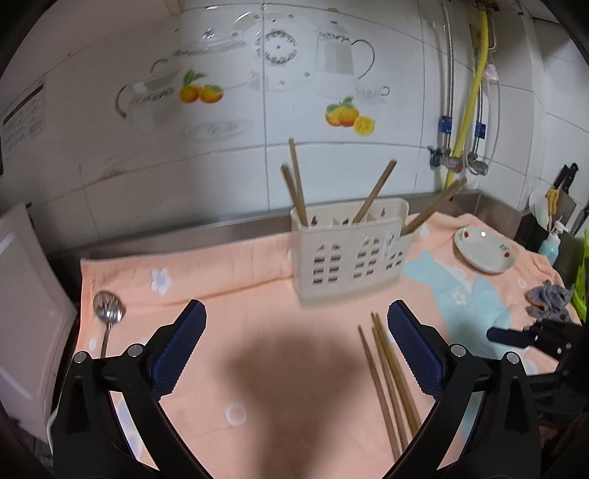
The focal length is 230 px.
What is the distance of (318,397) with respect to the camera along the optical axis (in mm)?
218

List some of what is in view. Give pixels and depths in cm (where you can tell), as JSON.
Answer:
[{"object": "grey-blue cloth", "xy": [549, 299]}, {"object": "white board", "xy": [26, 295]}, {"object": "metal spoon", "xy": [108, 313], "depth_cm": 27.6}, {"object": "white saucer", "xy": [484, 251], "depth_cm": 43.6}, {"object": "peach towel", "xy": [258, 280], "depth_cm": 37.4}, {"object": "yellow hose", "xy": [468, 111], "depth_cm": 34.5}]

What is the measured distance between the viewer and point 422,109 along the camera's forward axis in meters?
0.365

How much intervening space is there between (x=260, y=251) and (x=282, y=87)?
26.2cm

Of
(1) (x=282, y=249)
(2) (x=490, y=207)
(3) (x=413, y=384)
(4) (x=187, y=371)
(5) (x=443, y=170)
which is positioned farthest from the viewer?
(2) (x=490, y=207)

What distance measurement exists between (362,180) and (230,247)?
267 millimetres

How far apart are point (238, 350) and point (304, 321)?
106mm

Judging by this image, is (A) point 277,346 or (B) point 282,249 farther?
(B) point 282,249

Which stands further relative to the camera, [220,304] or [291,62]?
[220,304]

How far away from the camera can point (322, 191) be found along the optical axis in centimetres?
39.8

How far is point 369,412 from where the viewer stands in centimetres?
19.4

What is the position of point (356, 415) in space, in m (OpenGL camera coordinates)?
(0.068, -0.200, -0.193)

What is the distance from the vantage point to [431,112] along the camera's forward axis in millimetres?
372

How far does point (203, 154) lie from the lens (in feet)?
1.000

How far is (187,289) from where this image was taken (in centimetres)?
34.3

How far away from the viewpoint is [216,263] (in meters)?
0.350

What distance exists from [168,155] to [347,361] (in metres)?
0.386

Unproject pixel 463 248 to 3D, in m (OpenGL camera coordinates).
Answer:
(0.404, -0.025, -0.443)
